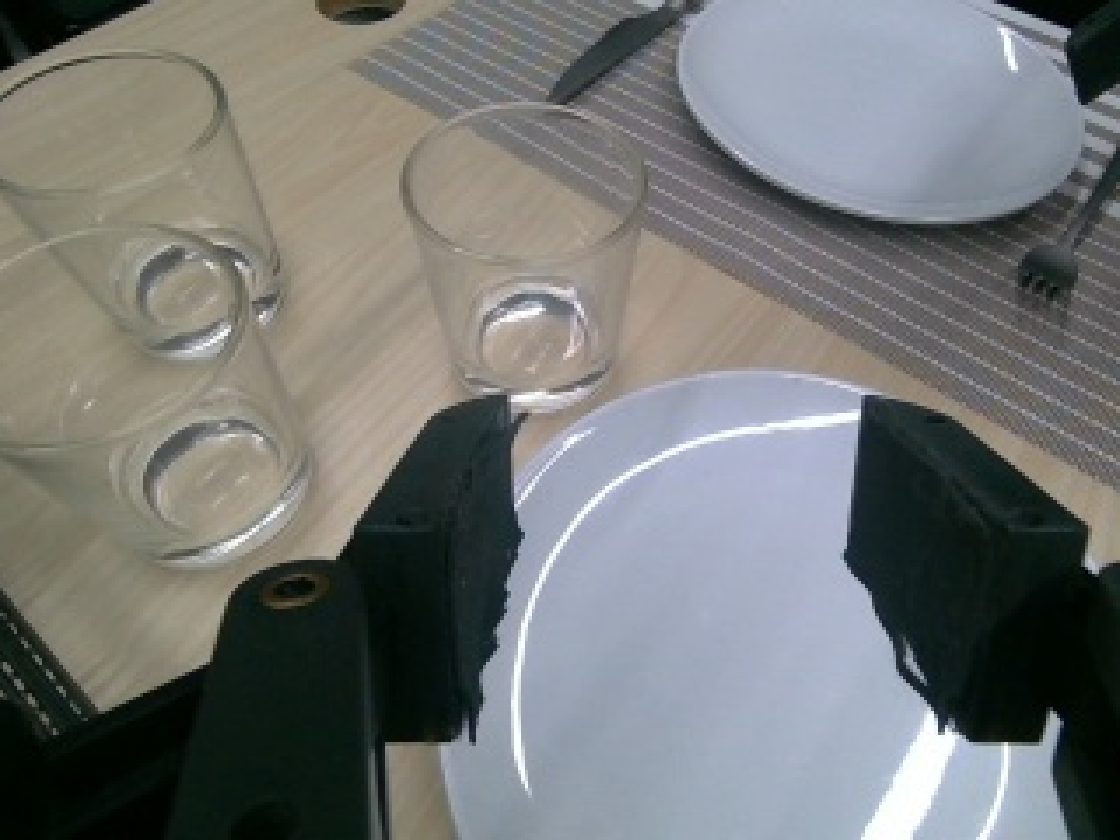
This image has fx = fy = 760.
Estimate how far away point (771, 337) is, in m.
0.309
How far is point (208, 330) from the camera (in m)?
0.239
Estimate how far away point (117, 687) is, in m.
0.223
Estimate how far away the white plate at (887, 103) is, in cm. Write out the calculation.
Physical size ≈ 19.4 cm
Edges: (694, 112), (1079, 112)
Apparent size = 1079 - 694 = 385 px
Distance = focal length · physical size / apparent size = 760 · 19.4 / 385 = 38.3 cm
